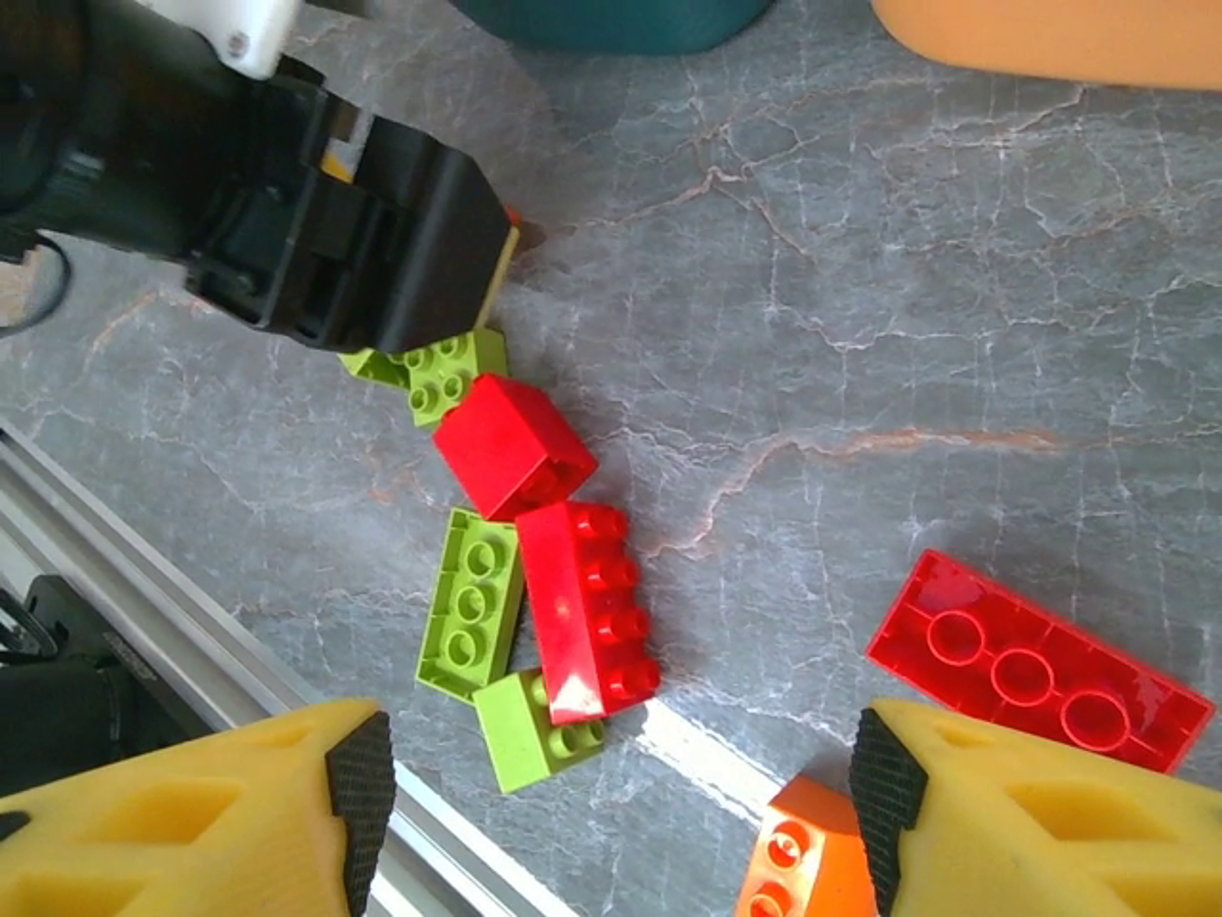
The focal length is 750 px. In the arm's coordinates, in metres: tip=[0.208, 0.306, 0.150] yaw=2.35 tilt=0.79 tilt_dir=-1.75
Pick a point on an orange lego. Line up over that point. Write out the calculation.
Orange lego: pixel (802, 860)
Spot straight below the gripper: (862, 647)
Offset right in the picture ~ -0.010 m
Offset up in the picture ~ -0.049 m
Picture right, in the arm's axes = (cos(yaw), sin(yaw)) = (cos(2.35), sin(2.35)) = (-0.703, 0.711)
Picture up, in the arm's axes = (-sin(yaw), cos(yaw)) = (-0.711, -0.703)
Move = offset right * picture right + offset up * picture up = -0.010 * (-0.703, 0.711) + (-0.049) * (-0.711, -0.703) = (0.042, 0.027) m
New position = tip + move = (0.208, 0.306) + (0.042, 0.027) = (0.250, 0.333) m
Length of the move = sqrt(0.042**2 + 0.027**2) = 0.050 m
Lined up before moving (within 0.02 m)? 0.050 >= 0.02, so no
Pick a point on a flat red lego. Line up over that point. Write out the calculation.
Flat red lego: pixel (1037, 660)
Spot straight below the gripper: (862, 647)
Offset right in the picture ~ 0.044 m
Offset up in the picture ~ 0.000 m
Picture right, in the arm's axes = (cos(yaw), sin(yaw)) = (cos(2.35), sin(2.35)) = (-0.703, 0.711)
Picture up, in the arm's axes = (-sin(yaw), cos(yaw)) = (-0.711, -0.703)
Move = offset right * picture right + offset up * picture up = 0.044 * (-0.703, 0.711) + 0.000 * (-0.711, -0.703) = (-0.031, 0.031) m
New position = tip + move = (0.208, 0.306) + (-0.031, 0.031) = (0.177, 0.337) m
Length of the move = sqrt((-0.031)**2 + 0.031**2) = 0.044 m
Lined up before moving (within 0.02 m)? 0.044 >= 0.02, so no
